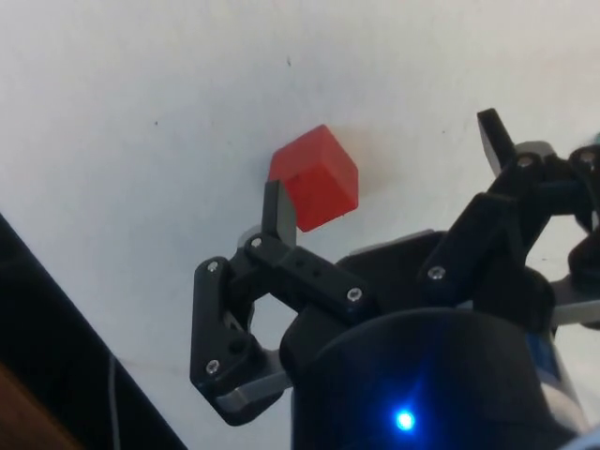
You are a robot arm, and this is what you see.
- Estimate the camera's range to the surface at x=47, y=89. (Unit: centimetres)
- Around 41.9 centimetres.
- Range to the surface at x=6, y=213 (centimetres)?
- About 50.4 centimetres.
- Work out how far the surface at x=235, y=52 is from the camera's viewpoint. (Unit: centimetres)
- It's about 38.9 centimetres away.
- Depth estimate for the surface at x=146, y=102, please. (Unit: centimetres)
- Roughly 42.0 centimetres from the viewpoint.
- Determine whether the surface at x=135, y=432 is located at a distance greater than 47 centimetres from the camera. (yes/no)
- Yes
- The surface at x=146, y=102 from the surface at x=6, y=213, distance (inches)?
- My estimate is 7.3 inches.
